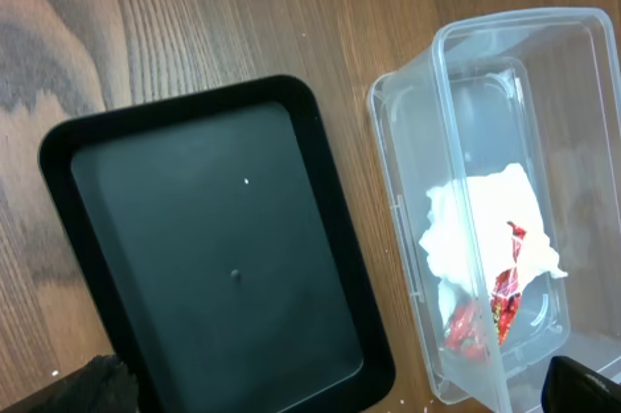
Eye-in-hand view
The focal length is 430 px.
The black tray at (193, 178), left of the hand or right of it? Answer: I'd say left.
Would the black tray at (193, 178) remain out ahead of the end effector after it moves 60 cm forward? Yes or no? Answer: no
